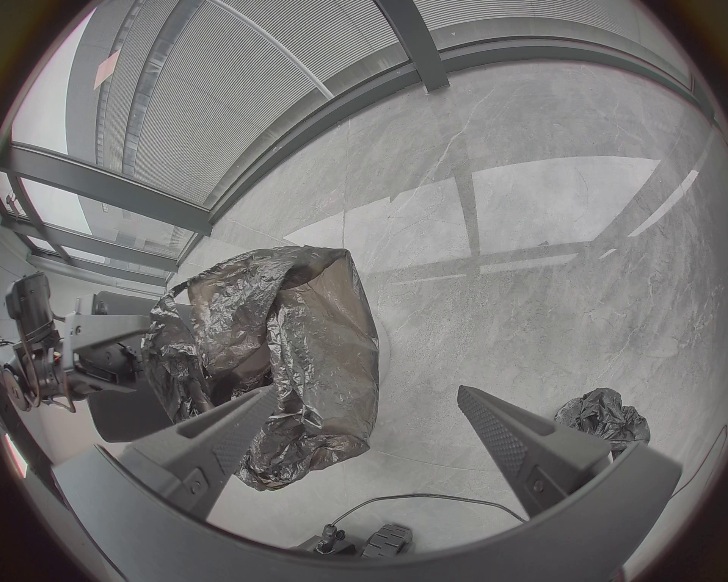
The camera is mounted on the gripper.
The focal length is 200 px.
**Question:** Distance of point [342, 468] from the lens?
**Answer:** 13.3 in

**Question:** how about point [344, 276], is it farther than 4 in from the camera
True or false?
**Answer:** true

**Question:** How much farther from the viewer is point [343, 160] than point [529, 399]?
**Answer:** 10.8 in

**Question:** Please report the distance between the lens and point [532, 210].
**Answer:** 9.3 in

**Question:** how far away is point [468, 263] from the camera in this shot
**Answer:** 11.3 in

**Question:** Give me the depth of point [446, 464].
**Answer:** 9.6 in

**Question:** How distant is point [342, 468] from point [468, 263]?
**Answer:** 19.1 in

